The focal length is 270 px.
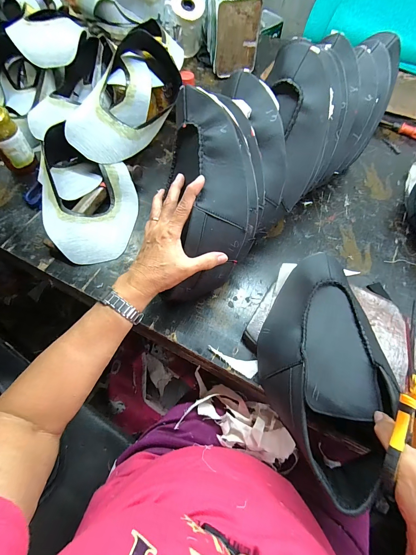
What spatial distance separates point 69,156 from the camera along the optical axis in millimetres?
527

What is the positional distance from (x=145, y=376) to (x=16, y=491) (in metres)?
0.640

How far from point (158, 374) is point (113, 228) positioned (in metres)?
0.595

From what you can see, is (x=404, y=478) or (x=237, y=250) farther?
(x=237, y=250)

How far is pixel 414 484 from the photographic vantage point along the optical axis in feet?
0.782

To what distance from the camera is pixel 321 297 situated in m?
0.373

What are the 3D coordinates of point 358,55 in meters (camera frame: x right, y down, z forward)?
(0.224, -0.331, 0.397)

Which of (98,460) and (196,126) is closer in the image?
(196,126)

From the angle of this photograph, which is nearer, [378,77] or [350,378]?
[350,378]

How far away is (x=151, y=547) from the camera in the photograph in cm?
19.5

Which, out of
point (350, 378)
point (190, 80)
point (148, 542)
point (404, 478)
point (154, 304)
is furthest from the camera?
point (190, 80)

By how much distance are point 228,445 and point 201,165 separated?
0.407m

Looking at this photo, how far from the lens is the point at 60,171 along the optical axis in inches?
20.15

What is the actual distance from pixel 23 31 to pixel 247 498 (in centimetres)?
85.5

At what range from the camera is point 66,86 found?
59.6 centimetres

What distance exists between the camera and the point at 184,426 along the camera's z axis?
1.366 feet

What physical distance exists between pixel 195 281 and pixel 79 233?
238 mm

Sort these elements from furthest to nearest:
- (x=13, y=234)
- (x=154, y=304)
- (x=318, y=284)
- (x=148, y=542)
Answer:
(x=13, y=234) > (x=154, y=304) > (x=318, y=284) > (x=148, y=542)

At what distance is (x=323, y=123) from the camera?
0.366 meters

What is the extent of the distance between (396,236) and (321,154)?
0.241 meters

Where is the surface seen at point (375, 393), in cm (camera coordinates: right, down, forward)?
(19.8, 13.7, 31.5)

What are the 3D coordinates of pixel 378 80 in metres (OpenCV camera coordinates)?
(0.261, -0.302, 0.408)

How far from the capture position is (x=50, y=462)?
11.00 inches
